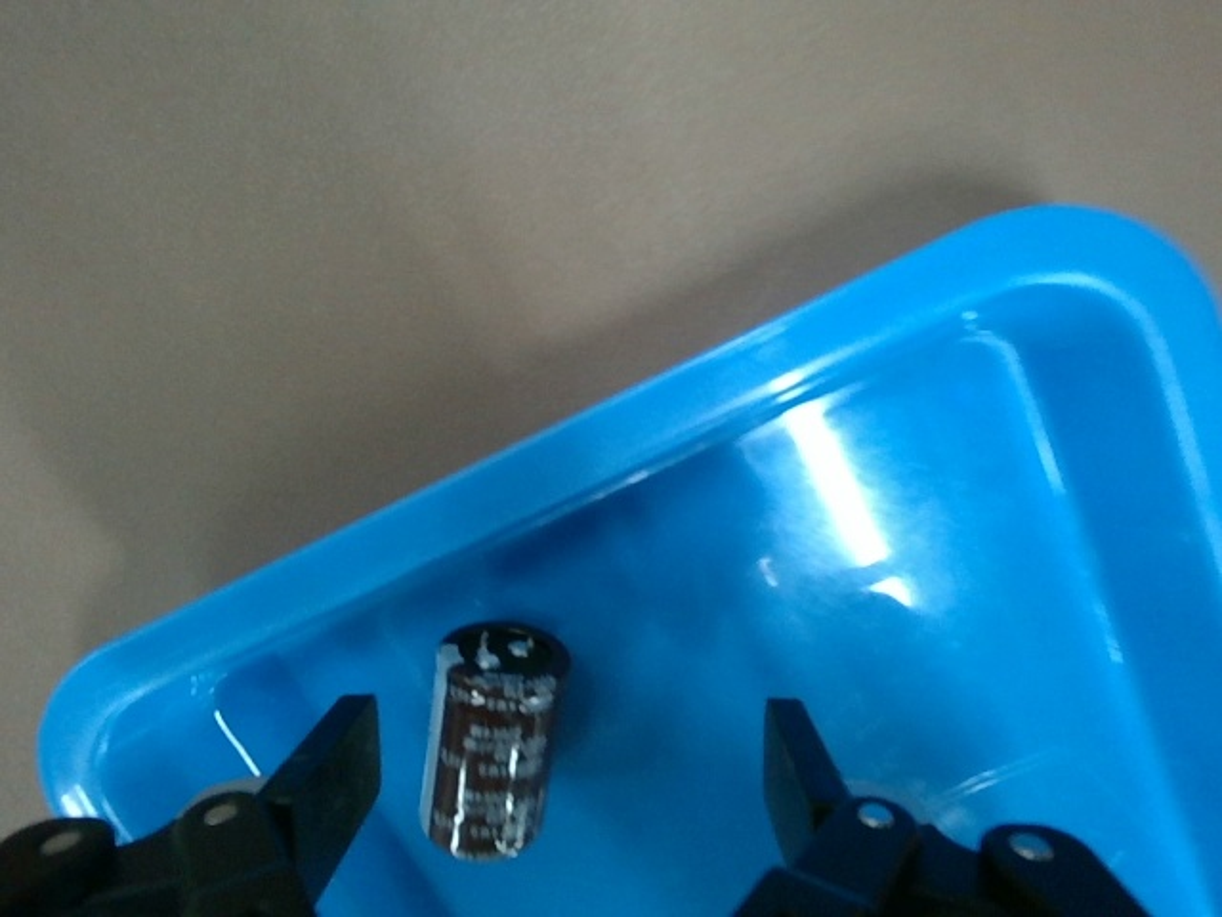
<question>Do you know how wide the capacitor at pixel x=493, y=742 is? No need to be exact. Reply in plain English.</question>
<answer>The true width of the capacitor at pixel x=493, y=742 is 3 cm.</answer>
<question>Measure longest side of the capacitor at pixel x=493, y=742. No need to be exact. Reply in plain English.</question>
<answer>The real-world length of the capacitor at pixel x=493, y=742 comes to approximately 5 cm.</answer>
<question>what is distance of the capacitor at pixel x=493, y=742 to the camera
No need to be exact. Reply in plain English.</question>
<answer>The capacitor at pixel x=493, y=742 has a depth from the camera of 16 cm.</answer>
